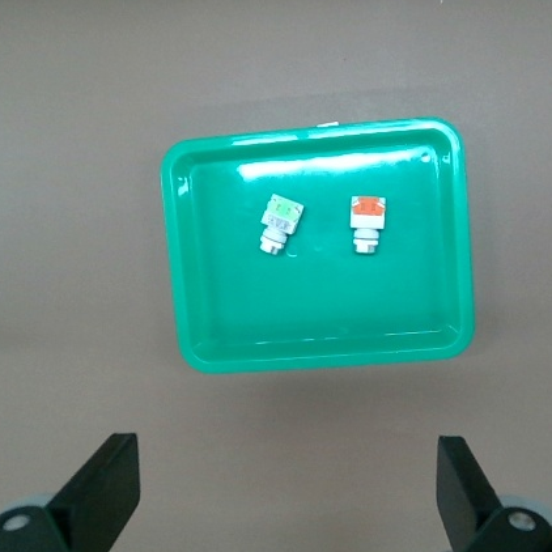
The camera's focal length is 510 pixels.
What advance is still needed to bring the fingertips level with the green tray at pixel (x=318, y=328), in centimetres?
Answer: 42 centimetres
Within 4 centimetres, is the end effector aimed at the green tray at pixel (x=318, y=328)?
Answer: no
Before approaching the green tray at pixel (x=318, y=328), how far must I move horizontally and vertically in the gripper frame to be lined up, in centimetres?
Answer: 1 centimetre to the right; 6 centimetres down
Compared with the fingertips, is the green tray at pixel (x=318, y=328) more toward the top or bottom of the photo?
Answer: top
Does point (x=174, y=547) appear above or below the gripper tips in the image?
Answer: below
